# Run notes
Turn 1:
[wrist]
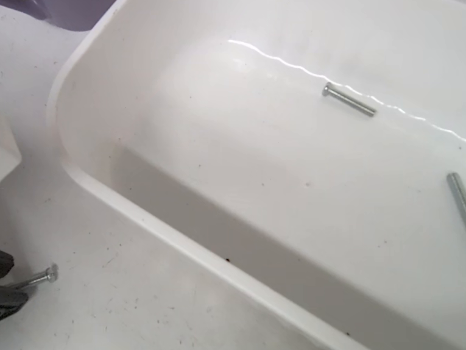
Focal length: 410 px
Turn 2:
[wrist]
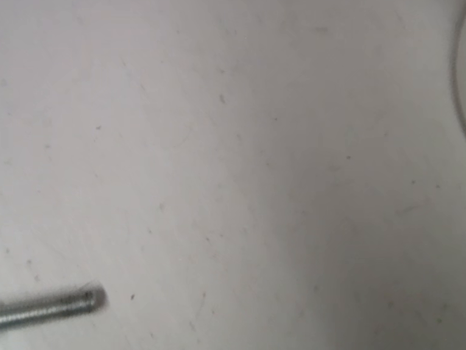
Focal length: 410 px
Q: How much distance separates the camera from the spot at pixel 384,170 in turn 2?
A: Approximately 12.2 centimetres.
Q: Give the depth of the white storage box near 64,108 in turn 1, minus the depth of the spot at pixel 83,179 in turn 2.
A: 8.9 centimetres.
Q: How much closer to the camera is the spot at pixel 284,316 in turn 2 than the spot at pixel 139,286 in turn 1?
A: 10.6 centimetres.
